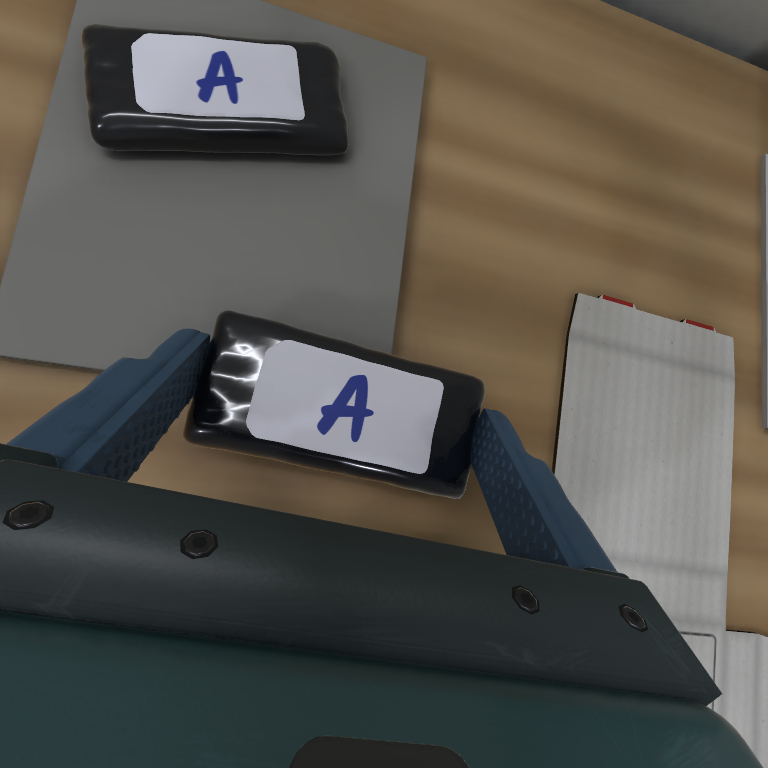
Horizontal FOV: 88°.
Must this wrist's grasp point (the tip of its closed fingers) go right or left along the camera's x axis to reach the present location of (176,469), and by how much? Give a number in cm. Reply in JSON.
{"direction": "left", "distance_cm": 7.6}

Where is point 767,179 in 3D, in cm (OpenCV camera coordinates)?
(26.2, -14.0, 27.0)

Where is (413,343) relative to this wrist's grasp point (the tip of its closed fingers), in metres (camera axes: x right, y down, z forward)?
(0.028, -0.025, 0.049)

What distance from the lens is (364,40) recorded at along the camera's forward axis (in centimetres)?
20.3

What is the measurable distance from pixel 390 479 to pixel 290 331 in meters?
0.06

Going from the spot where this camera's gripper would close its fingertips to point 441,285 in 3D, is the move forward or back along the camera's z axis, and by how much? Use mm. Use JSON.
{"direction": "forward", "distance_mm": 56}

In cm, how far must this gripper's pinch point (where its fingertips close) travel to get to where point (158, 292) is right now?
9.4

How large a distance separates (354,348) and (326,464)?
43mm

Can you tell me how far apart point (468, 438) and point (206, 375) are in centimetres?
9.7

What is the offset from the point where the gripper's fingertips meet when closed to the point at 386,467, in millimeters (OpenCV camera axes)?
(14, 26, -11)

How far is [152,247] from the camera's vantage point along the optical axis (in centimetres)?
16.9

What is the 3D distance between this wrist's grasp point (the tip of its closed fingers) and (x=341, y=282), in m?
0.06

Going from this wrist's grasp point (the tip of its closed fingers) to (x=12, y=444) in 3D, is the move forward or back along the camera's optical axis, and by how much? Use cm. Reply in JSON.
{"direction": "back", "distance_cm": 7.9}

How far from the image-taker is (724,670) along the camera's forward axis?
0.22 meters

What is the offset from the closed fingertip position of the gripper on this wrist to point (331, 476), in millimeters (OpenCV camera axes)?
(-11, 39, 32)

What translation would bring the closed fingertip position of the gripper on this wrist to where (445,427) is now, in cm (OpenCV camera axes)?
(3.7, 1.2, -0.3)

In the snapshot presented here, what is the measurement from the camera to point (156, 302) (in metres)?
0.17

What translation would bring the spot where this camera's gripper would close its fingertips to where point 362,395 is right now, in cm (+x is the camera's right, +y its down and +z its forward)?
(0.6, 0.0, -1.0)

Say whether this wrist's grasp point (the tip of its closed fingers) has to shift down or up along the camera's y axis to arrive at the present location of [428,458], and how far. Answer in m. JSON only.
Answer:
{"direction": "down", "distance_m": 0.023}

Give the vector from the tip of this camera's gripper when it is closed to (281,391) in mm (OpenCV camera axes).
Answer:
(-22, -2, -16)
